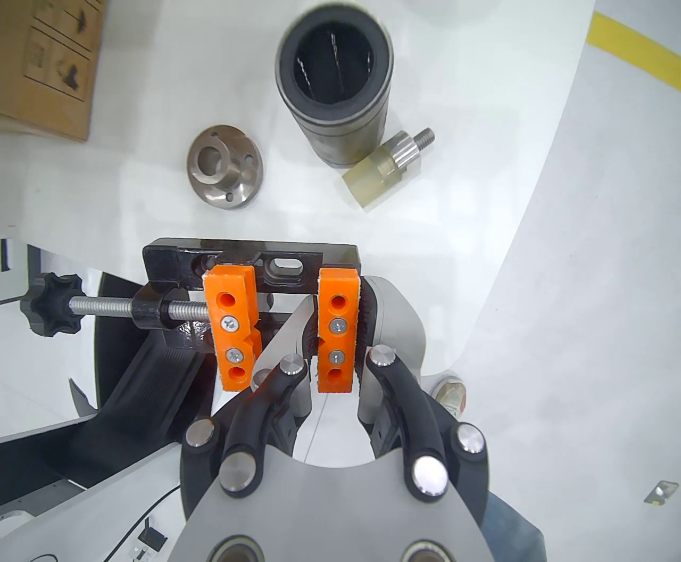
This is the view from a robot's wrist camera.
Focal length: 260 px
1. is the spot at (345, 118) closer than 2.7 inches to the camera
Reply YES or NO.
NO
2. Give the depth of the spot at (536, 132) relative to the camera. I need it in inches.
6.3 inches
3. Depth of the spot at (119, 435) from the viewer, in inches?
19.0 inches
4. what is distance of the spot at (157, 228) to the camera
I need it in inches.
8.1 inches
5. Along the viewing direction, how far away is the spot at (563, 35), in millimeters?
147 millimeters
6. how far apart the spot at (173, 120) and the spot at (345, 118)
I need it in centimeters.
16.1 centimeters
